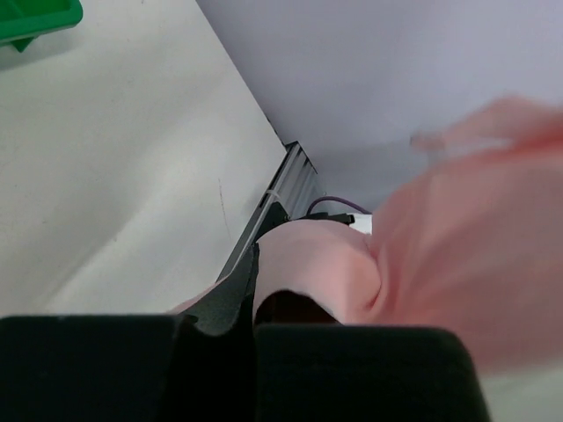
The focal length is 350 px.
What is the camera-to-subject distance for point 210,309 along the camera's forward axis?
83mm

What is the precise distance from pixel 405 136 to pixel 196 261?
462mm

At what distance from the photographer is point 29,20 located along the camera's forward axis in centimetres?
27.4

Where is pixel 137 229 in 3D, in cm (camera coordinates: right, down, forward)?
(-15.9, 1.9, 38.3)

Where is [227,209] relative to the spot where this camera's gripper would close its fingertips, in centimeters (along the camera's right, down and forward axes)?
(-7.3, -2.3, 36.8)

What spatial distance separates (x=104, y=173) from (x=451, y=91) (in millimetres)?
553

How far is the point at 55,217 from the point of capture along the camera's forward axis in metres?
0.315

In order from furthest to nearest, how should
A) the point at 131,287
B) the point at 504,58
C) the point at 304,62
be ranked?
the point at 304,62 → the point at 504,58 → the point at 131,287

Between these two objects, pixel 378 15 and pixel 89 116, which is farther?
pixel 378 15

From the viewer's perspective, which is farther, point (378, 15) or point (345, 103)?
point (345, 103)

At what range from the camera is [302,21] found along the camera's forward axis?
582mm

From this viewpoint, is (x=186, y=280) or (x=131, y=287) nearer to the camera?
(x=131, y=287)

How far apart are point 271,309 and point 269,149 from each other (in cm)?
59.0

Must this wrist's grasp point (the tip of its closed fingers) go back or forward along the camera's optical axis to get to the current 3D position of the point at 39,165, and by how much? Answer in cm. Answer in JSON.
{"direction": "forward", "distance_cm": 16.4}

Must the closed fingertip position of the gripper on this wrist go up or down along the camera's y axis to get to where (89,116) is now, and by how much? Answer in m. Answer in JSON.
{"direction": "up", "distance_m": 0.121}

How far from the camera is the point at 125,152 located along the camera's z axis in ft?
1.287

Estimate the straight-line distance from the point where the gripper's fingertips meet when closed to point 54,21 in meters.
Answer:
0.297

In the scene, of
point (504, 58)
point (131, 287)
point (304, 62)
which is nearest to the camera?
point (131, 287)

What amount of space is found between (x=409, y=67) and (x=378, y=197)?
290mm

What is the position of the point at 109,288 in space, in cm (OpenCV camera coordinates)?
(-17.1, 7.6, 34.3)

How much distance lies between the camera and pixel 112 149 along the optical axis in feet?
1.244

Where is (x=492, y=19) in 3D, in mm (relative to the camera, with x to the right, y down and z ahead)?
(313, -286, 503)

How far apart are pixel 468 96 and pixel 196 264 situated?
521 mm

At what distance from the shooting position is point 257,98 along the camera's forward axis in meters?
0.699

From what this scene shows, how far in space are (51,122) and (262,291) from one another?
1.112ft

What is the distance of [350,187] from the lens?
782 millimetres

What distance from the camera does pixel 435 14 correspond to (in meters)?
0.520
